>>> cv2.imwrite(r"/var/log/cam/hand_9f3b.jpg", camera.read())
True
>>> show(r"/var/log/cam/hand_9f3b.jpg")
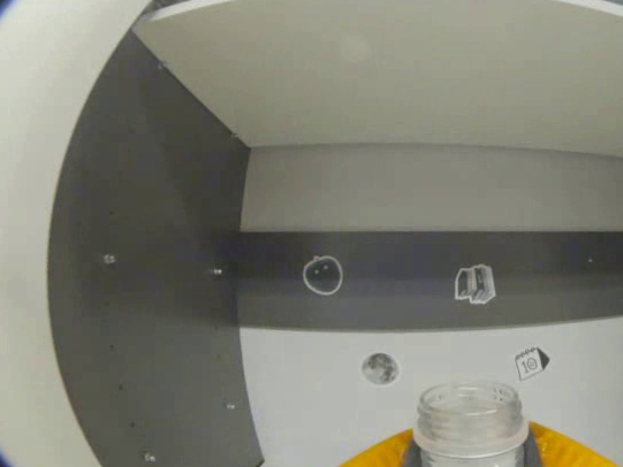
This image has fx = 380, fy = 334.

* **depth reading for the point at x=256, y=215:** 0.450 m
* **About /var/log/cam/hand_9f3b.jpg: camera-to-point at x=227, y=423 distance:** 0.351 m
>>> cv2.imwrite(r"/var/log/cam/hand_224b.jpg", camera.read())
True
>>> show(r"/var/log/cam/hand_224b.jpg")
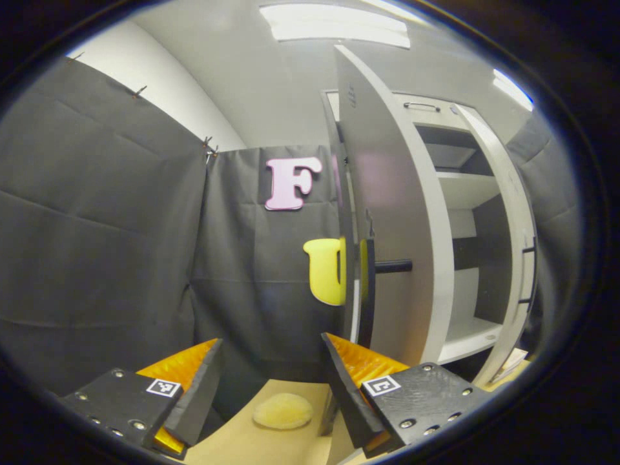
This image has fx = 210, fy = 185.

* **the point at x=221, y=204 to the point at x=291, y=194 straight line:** 0.359 m
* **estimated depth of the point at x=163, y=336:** 0.572 m
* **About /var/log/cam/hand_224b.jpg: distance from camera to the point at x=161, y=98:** 0.937 m
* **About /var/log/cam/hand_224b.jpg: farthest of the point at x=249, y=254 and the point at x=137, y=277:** the point at x=249, y=254
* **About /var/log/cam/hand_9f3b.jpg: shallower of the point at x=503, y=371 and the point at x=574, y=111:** the point at x=574, y=111
